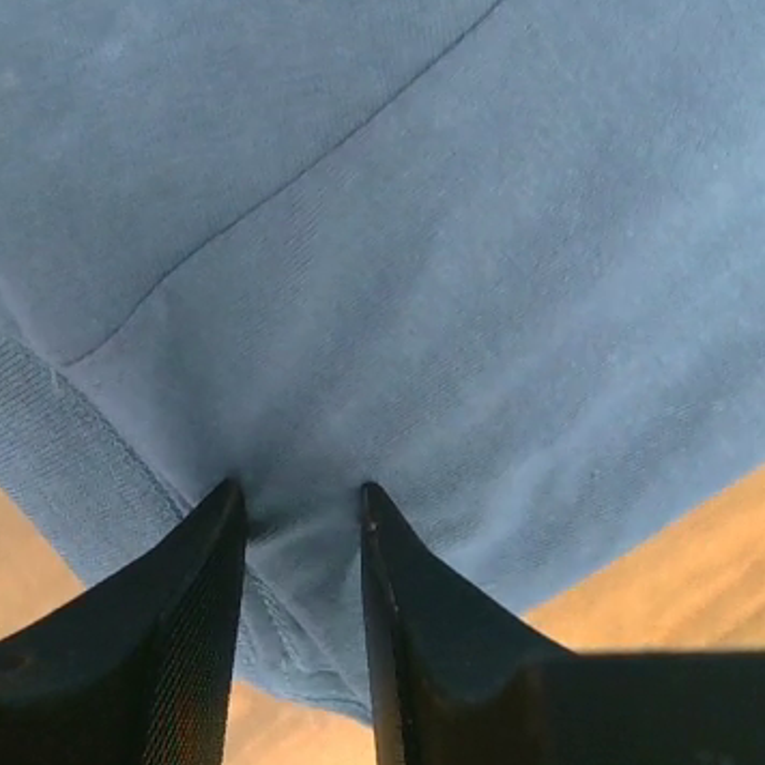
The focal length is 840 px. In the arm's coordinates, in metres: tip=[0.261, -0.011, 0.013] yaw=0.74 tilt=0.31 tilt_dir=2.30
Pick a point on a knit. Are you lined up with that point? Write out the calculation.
Knit: at (501, 192)
Where the gripper would land: (299, 488)
Gap right in the picture ≈ 0.030 m
Gap up in the picture ≈ 0.054 m
Picture right, in the arm's axes = (cos(yaw), sin(yaw)) = (cos(0.74), sin(0.74)) = (0.738, 0.674)
Picture up, in the arm's axes = (-sin(yaw), cos(yaw)) = (-0.674, 0.738)
Move = gap right × picture right + gap up × picture up = 0.030 × (0.738, 0.674) + 0.054 × (-0.674, 0.738) = (-0.014, 0.060) m
New position = tip + move = (0.261, -0.011) + (-0.014, 0.060) = (0.247, 0.049) m
Length of the move = √((-0.014)² + 0.060²) = 0.062 m
Lined up (within 0.02 m)? 0.062 ≥ 0.02, so no
